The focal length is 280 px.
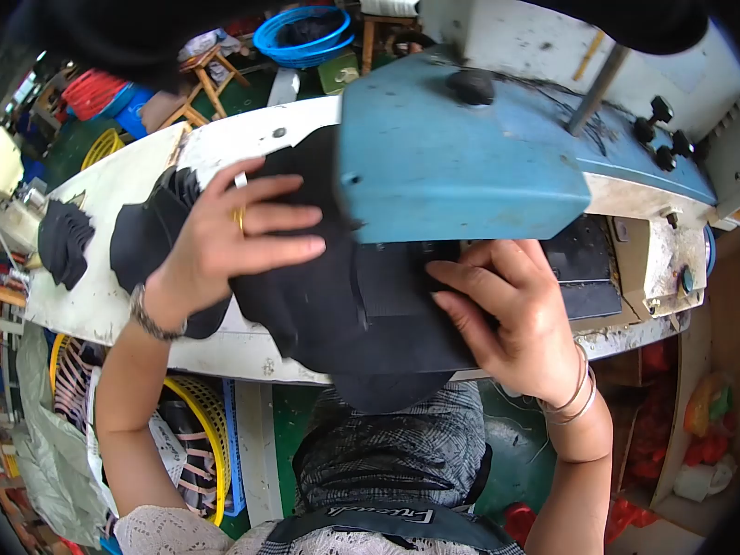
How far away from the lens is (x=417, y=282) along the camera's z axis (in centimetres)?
20.8

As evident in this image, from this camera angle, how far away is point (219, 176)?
18.8 centimetres

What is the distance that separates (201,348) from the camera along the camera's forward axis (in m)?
0.399

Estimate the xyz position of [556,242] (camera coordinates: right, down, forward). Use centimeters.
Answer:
(15.8, -2.9, 20.1)

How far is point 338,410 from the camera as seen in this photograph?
45.5 cm

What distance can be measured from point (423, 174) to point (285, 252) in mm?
124

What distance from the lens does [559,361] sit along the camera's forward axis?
0.477 ft

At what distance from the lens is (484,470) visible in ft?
1.309

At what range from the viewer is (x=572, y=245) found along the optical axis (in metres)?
0.199

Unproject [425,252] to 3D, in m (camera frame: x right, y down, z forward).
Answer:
(0.042, -0.019, 0.213)

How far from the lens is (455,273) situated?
0.174 meters

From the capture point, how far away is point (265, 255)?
0.180 metres

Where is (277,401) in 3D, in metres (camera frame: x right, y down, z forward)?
(-0.400, 0.543, 1.113)
